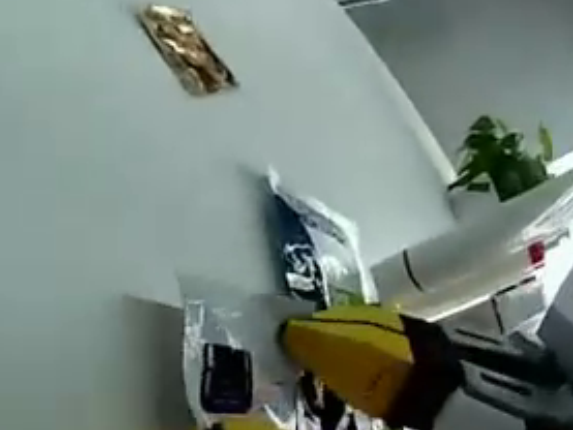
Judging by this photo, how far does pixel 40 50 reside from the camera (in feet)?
0.47

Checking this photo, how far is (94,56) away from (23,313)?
0.397 ft

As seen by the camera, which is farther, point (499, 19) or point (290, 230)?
point (499, 19)

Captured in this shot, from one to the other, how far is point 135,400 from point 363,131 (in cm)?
46.0

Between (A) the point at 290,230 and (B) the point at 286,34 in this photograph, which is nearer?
(A) the point at 290,230

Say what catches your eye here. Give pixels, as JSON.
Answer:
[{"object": "small clear packet", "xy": [220, 354]}]

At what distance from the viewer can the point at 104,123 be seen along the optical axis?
0.520 feet

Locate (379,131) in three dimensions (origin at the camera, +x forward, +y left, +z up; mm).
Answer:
(631, -140, 122)

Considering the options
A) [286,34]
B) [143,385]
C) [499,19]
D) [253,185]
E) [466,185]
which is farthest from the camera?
[499,19]

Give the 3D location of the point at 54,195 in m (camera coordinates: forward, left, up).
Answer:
(0.125, 0.073, 0.007)

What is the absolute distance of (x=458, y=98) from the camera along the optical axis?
2.75m

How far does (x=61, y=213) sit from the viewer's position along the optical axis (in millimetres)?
124

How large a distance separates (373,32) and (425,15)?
45.4 cm

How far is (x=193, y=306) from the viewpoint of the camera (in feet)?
0.47

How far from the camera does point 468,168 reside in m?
1.04

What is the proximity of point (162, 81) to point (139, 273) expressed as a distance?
4.32 inches

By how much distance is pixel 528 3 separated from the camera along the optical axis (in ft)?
8.43

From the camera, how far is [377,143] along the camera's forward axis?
22.40 inches
